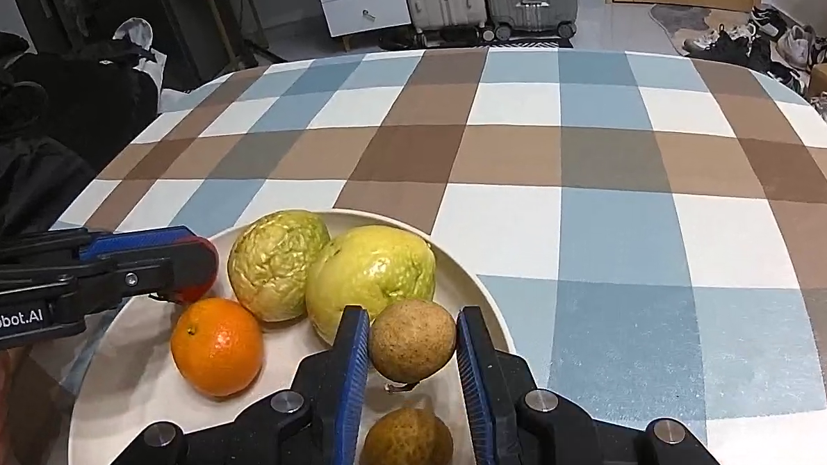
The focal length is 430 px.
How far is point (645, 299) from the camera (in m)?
0.17
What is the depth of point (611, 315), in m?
0.17
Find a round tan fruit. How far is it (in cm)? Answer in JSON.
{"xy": [412, 340], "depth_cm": 11.5}
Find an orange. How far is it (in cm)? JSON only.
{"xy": [215, 340], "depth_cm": 15.1}
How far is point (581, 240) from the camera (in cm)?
20.0
